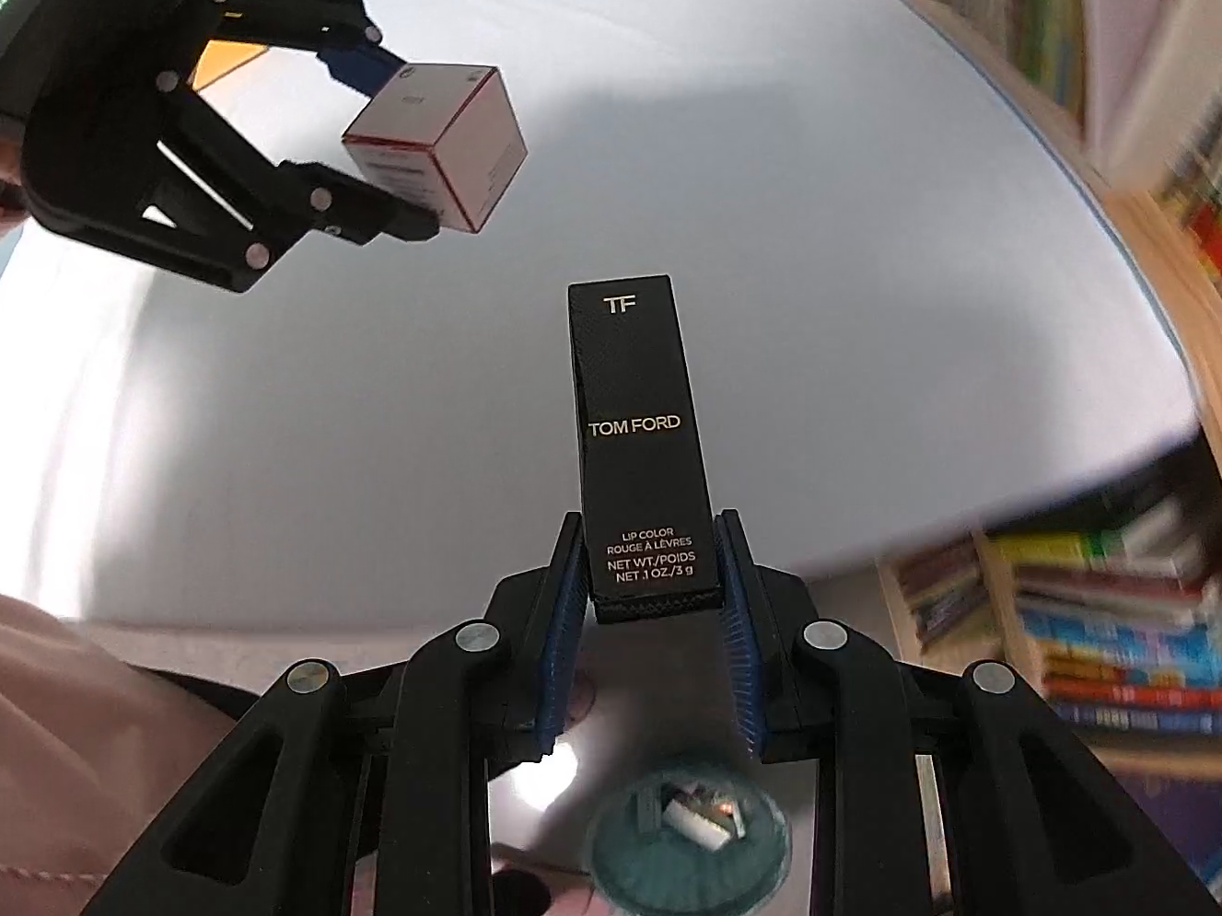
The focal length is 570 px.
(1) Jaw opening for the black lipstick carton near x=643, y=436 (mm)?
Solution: 26
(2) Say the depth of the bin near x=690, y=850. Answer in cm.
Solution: 65.4
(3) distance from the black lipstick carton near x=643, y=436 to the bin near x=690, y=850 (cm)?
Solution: 87.6
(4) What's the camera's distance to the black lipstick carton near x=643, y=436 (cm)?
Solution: 12.0
